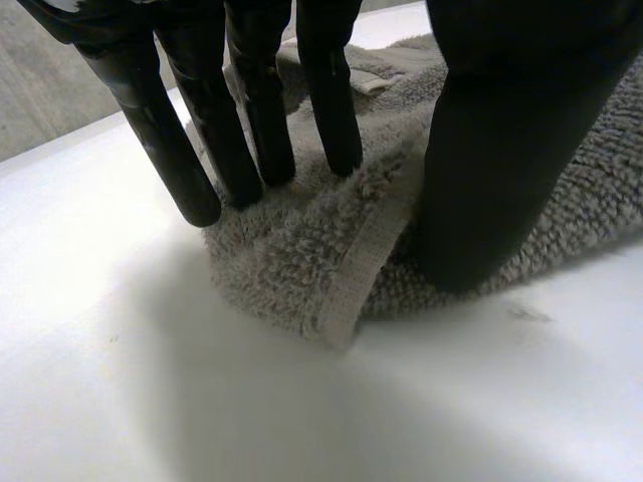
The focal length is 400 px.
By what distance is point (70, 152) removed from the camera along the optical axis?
43.9 centimetres

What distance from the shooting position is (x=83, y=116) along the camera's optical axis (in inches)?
23.59

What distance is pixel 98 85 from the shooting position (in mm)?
603

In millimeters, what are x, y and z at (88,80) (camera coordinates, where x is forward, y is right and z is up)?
(593, -354, 248)

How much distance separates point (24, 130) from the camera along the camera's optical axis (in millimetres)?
554

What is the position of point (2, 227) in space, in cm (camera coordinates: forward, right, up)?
(28.2, -23.1, 1.2)

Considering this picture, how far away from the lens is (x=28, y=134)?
0.558 meters

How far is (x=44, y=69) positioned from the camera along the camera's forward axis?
1.818 feet

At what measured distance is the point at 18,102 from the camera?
1.781 ft

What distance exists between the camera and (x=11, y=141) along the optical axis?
54.7 centimetres

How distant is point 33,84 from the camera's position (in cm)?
54.9

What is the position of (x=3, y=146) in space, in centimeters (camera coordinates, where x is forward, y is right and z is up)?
(54.2, -44.2, 13.7)
